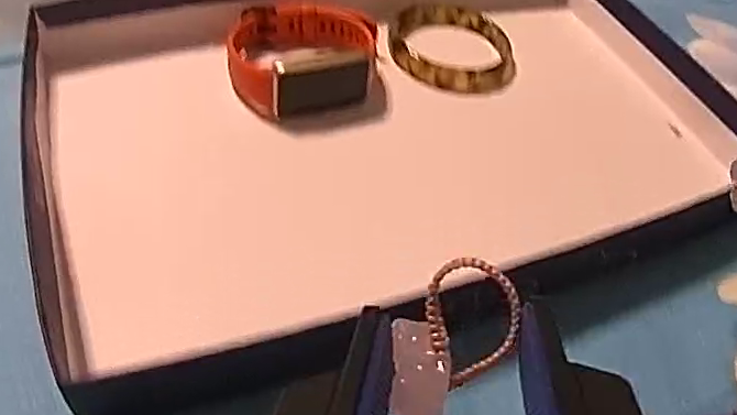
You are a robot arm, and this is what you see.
Prompt: If the photo were a map with north at the top, would the orange watch be south of the pink charm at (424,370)?
Response: no

Prompt: If objects were handed over in order from the top of the image to the bottom, which of the orange watch or the pink charm would be handed over last?
Response: the pink charm

Prompt: If they were exactly equal in size, which would fill more of the frame: the pink charm or the orange watch?
Response: the pink charm

Prompt: In a re-render with exponential distance fog, which would show weaker contrast, the orange watch or the pink charm?
Response: the orange watch

